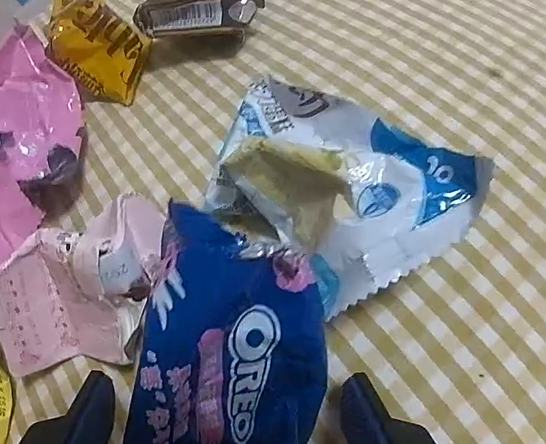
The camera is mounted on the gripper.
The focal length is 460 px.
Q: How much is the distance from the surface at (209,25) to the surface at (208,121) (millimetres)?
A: About 50 millimetres, straight-line.
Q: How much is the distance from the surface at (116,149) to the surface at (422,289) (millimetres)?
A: About 147 millimetres, straight-line.
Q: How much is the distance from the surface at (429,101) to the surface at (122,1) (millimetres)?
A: About 230 millimetres, straight-line.
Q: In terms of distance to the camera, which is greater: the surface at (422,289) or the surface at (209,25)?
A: The surface at (209,25) is farther.
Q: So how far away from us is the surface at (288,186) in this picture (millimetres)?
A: It's 133 millimetres away.
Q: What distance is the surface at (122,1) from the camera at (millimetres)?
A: The surface at (122,1) sits about 285 millimetres away.
